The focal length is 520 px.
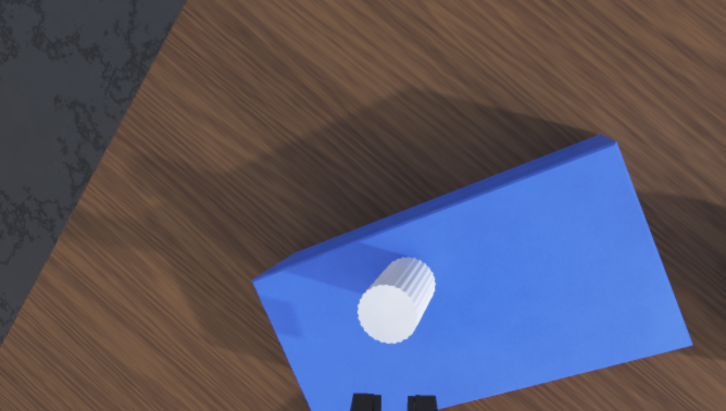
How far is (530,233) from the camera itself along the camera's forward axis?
161 millimetres

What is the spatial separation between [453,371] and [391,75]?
11.3 cm

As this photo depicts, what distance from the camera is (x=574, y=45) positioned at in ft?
0.600

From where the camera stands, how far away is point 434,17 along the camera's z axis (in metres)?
0.196

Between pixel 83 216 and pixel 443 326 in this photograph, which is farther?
pixel 83 216

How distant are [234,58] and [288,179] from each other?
55 millimetres

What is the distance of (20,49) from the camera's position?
1.015 metres

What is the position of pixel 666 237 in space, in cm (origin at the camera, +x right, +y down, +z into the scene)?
(11.1, 1.2, 18.5)

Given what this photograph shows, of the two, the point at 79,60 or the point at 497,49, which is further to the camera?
the point at 79,60

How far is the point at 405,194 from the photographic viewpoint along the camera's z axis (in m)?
0.212

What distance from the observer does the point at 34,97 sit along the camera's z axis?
3.366 feet

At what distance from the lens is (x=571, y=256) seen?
159mm

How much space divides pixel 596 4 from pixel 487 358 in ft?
0.417

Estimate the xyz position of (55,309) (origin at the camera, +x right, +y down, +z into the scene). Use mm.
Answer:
(-160, 54, 283)

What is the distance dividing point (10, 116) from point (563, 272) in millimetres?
1174

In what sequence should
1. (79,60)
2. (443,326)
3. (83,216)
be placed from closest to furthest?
(443,326)
(83,216)
(79,60)

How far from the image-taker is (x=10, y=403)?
30.7 cm
